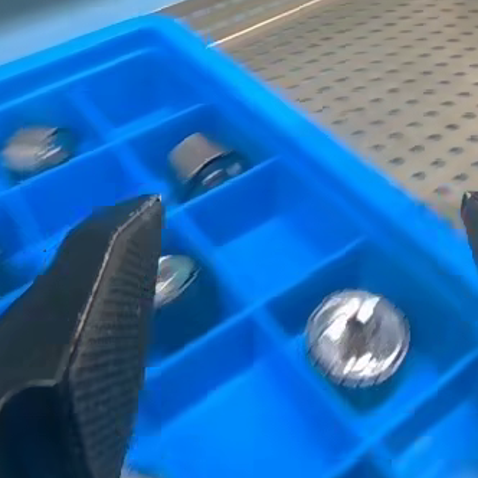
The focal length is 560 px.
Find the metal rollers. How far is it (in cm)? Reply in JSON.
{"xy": [357, 334], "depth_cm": 19.2}
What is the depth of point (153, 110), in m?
0.309
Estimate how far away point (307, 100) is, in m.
0.345
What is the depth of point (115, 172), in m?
0.260
